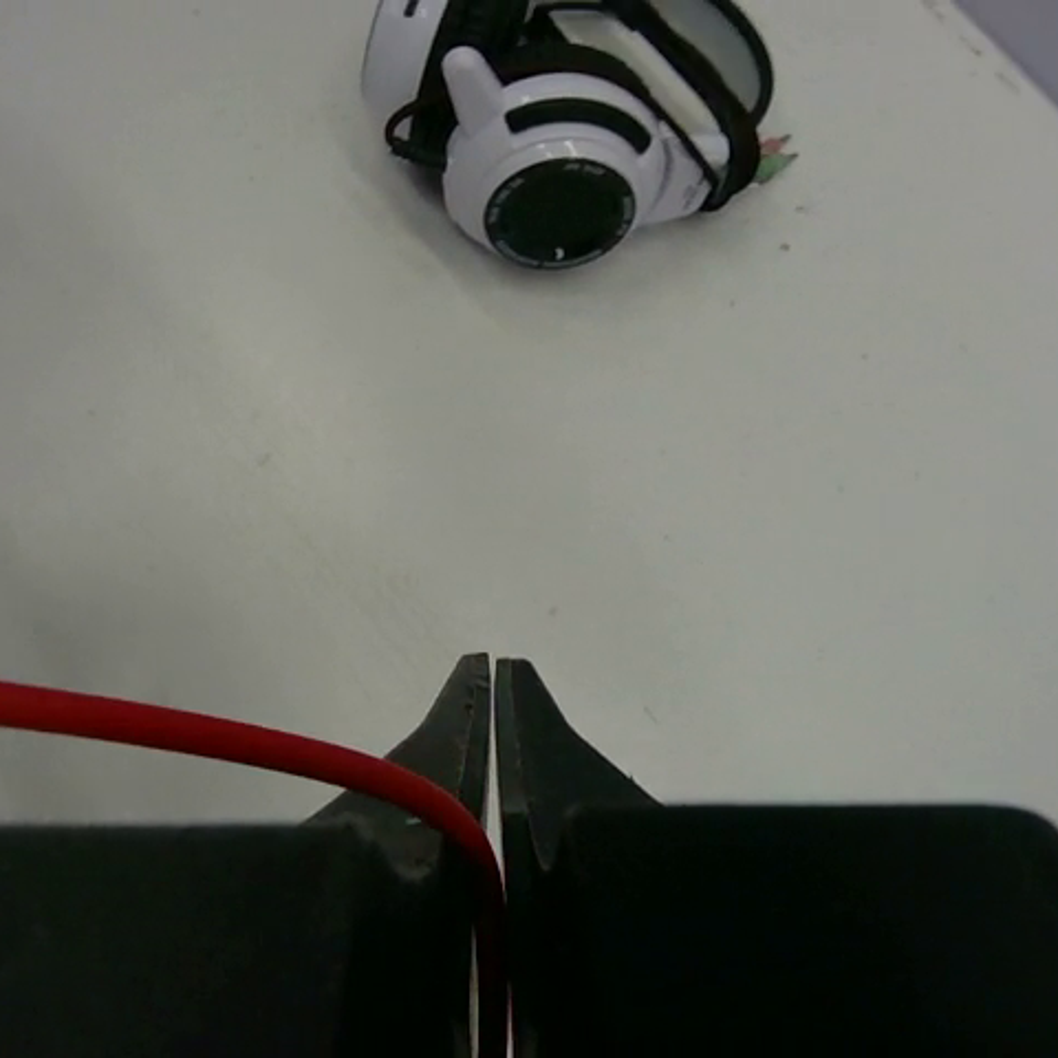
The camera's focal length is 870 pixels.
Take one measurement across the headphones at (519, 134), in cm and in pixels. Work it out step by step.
Physical size ~ 17.0 cm
Edges: (386, 134), (757, 134)
Size in pixels = 757 - 386 = 371 px
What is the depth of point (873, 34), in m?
0.495
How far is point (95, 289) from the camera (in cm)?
39.2
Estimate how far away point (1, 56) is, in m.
0.415
